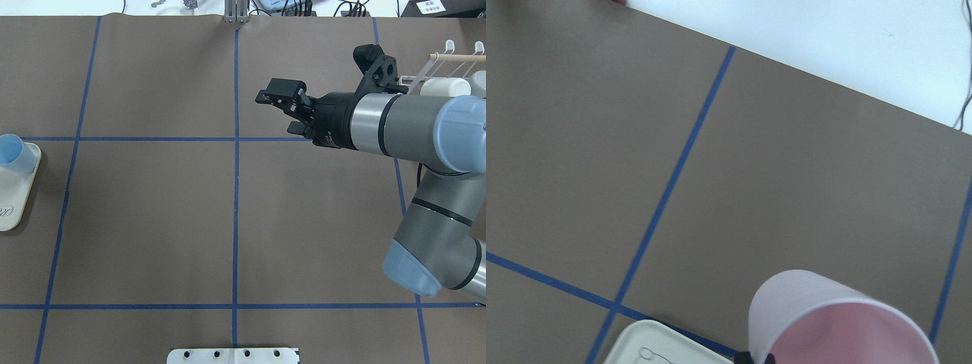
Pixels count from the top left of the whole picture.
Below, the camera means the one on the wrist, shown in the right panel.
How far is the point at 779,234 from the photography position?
47.6 centimetres

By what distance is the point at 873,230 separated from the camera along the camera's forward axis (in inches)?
19.05

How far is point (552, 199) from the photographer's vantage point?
18.40 inches

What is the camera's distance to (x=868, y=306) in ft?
0.614

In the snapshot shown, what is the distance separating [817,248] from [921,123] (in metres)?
0.246

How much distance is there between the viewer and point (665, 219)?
471 mm

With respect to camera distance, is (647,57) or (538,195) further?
(647,57)

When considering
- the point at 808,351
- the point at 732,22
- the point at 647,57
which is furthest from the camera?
the point at 732,22

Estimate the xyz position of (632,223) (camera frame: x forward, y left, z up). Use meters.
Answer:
(0.467, 0.129, -0.053)

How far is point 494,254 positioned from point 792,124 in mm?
433

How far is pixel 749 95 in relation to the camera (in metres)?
0.512

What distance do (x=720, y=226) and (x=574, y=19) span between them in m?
0.373

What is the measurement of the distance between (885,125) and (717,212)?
0.275 m

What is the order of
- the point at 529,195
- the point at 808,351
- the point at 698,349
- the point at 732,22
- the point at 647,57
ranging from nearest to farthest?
1. the point at 808,351
2. the point at 698,349
3. the point at 529,195
4. the point at 647,57
5. the point at 732,22

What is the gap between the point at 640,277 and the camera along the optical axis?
455mm

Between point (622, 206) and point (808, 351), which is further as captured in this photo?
point (622, 206)

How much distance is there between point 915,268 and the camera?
0.477m

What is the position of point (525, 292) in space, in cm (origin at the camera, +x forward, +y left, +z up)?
(44.3, 25.6, -13.7)

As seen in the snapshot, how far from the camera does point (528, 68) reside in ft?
1.641

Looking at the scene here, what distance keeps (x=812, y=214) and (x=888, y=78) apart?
0.921ft

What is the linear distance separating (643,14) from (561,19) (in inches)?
4.72

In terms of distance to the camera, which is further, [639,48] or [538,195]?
[639,48]

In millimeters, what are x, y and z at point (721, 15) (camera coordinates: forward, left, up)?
(573, 12, 274)
